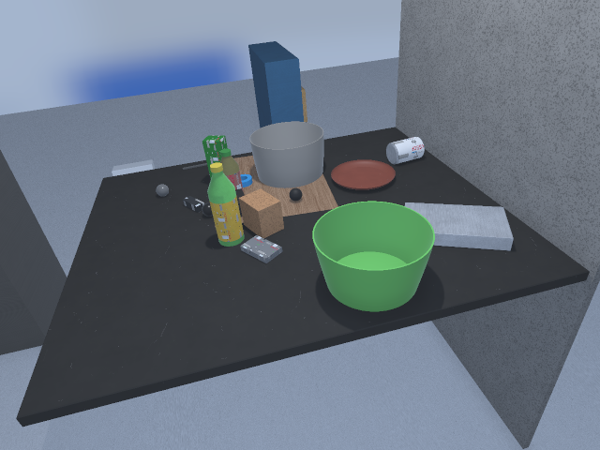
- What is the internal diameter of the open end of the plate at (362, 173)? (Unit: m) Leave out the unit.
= 0.20
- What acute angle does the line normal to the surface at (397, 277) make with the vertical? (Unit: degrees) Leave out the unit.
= 80
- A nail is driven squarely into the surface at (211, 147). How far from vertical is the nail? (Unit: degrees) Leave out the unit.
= 90
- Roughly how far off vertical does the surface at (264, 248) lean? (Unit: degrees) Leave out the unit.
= 90
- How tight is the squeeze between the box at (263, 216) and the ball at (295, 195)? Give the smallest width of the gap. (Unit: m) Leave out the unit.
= 0.10
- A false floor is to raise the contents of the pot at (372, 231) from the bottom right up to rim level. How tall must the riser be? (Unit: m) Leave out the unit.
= 0.13
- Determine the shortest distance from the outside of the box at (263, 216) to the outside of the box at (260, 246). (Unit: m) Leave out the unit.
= 0.01
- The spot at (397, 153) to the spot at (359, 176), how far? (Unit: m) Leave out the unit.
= 0.15
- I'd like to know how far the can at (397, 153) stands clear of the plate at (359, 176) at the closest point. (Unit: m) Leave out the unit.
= 0.04
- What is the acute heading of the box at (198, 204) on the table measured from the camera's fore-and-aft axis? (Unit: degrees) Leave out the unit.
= 44
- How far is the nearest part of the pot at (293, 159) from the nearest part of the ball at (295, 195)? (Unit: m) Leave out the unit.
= 0.06
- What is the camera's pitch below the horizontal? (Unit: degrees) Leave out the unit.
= 33
